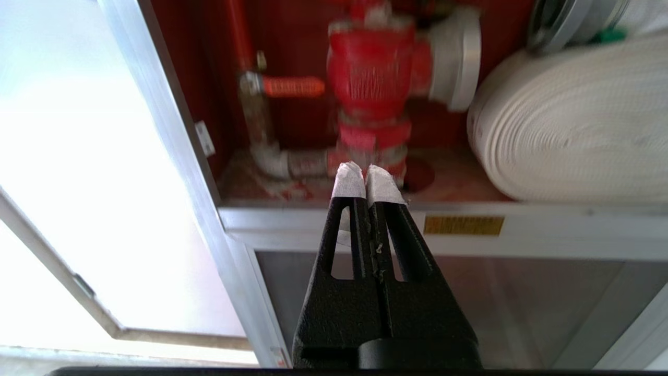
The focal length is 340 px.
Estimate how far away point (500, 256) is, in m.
0.438
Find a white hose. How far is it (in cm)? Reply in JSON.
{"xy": [569, 111], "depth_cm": 35.4}
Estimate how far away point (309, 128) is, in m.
0.518
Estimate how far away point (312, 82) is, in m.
0.368
